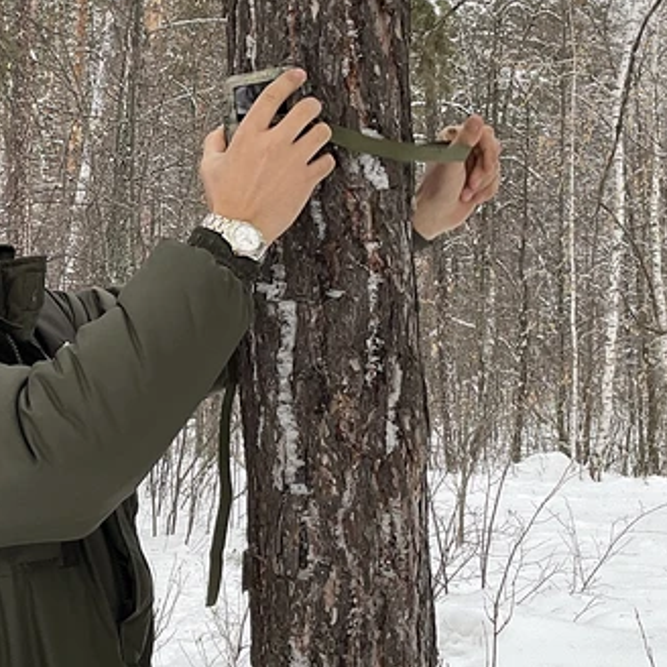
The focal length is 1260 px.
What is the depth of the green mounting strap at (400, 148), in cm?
198.4
